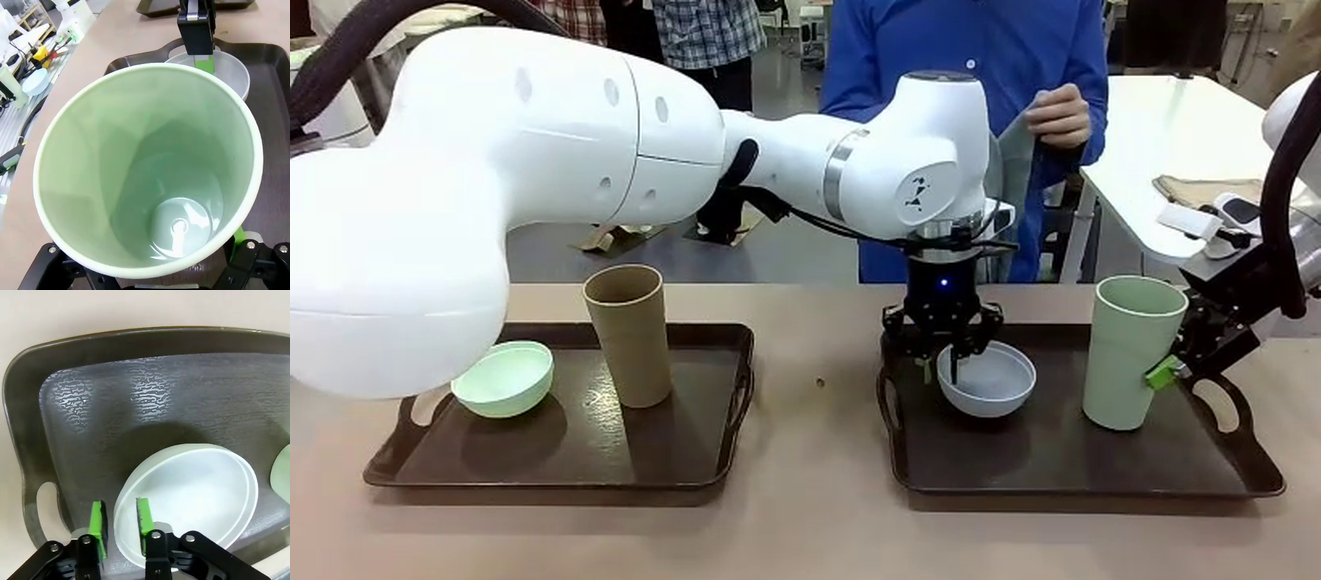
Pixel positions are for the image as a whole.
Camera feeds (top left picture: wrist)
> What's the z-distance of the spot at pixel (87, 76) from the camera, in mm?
410
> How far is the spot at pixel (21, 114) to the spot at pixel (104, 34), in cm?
42.8
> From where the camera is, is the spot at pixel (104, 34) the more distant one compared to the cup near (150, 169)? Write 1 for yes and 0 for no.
1
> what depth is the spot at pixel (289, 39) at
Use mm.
303
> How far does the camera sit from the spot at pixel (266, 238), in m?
0.173
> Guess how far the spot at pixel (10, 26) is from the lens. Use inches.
33.0
